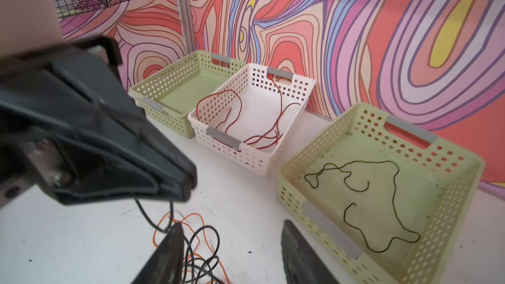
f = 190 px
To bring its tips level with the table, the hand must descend 0.259 m.
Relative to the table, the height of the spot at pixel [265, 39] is 0.136 m.
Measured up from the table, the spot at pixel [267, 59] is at 0.081 m.
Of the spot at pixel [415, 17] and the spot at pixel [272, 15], the spot at pixel [415, 17] is higher.
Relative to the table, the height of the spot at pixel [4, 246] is 0.000 m.
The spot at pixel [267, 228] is 0.000 m above the table.
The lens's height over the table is 0.359 m.
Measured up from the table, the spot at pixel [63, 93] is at 0.318 m.
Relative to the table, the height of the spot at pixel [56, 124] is 0.314 m.
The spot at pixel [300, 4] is 0.235 m above the table.
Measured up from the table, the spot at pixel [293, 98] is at 0.018 m.
